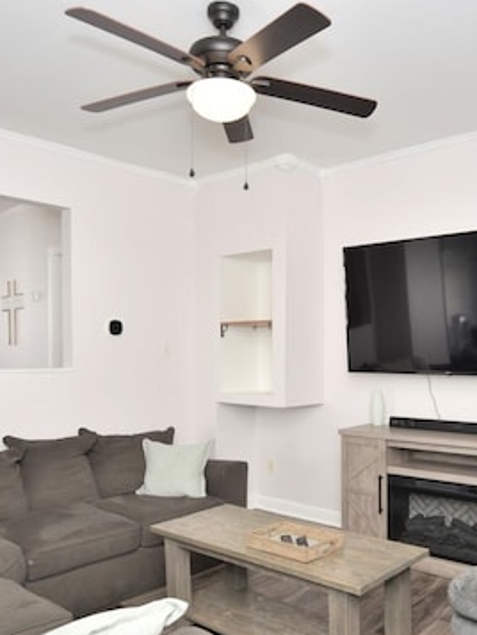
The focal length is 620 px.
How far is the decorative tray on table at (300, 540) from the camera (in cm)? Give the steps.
Edges: (252, 532), (336, 550)
Physical size: about 35.7 cm
Size in pixels = sqrt((336 - 252)^2 + (550 - 532)^2) = 86 px
Distance = focal length * physical size / size in pixels = 620 * 35.7 / 86 = 257.4 cm
